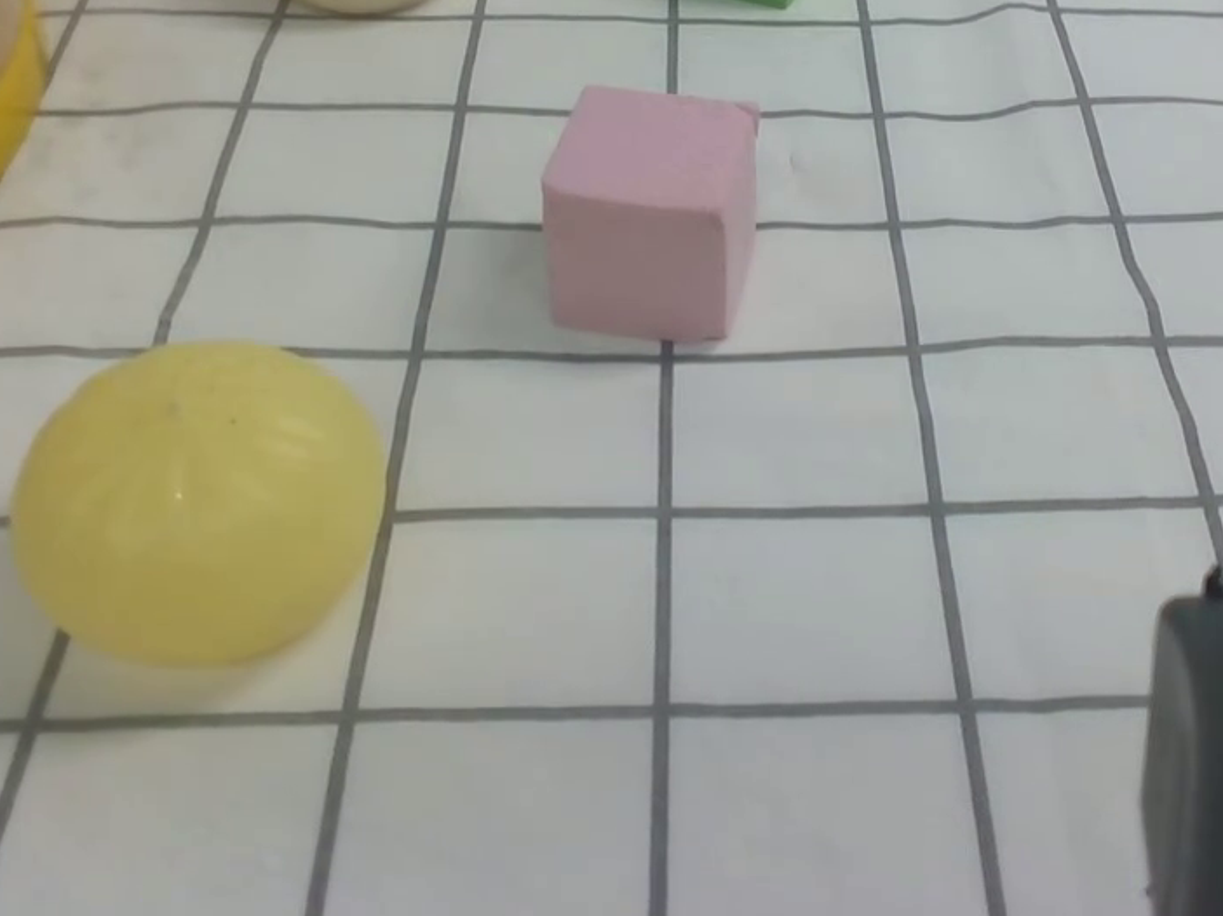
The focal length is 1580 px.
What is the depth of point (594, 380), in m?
0.30
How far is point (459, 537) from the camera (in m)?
0.27
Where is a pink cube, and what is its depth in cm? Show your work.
Pixel: (654, 161)
Edge pixels: (635, 336), (659, 93)
Size in the image = sqrt((659 - 635)^2 + (336 - 93)^2) = 244 px
Real size ≈ 4.8 cm
Distance from the camera = focal length * real size / size in the image = 1580 * 4.8 / 244 = 31.1 cm
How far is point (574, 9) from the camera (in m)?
0.40
